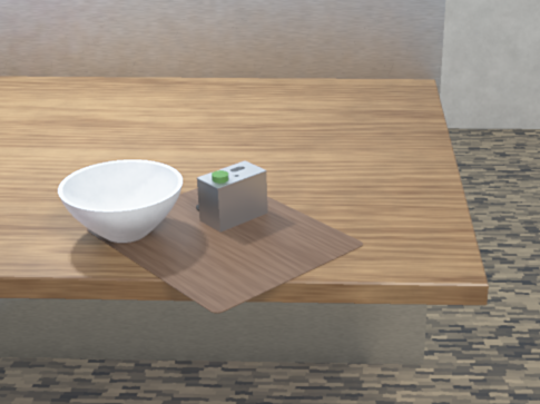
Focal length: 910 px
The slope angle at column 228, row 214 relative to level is 90°.
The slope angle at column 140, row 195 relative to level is 51°.
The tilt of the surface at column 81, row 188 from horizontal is 62°.
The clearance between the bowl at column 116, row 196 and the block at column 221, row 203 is 20 millimetres.
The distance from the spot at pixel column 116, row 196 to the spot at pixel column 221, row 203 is 145 millimetres.
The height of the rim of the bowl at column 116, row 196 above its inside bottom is 58 millimetres.
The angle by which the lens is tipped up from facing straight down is 64°.
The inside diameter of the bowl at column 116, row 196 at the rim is 139 millimetres.
